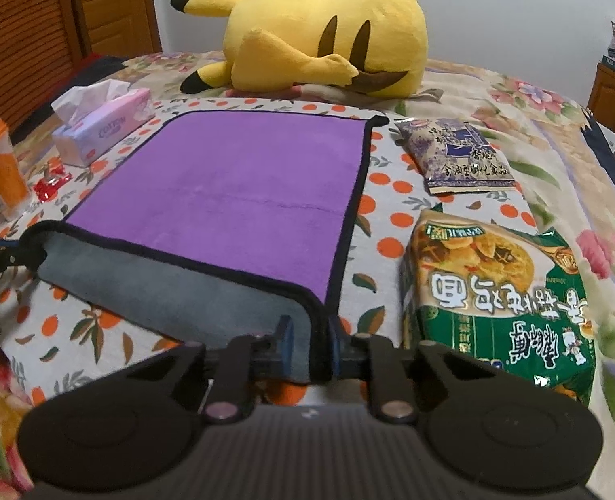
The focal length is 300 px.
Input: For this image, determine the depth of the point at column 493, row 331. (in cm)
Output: It's 13.3 cm away.
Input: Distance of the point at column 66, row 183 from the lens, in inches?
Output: Its depth is about 12.1 in.
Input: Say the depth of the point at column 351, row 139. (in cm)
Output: It's 32.8 cm away.
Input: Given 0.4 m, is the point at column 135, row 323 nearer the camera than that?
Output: Yes
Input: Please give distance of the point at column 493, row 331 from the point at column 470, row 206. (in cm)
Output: I get 16.4 cm.
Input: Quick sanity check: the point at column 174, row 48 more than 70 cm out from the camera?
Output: Yes
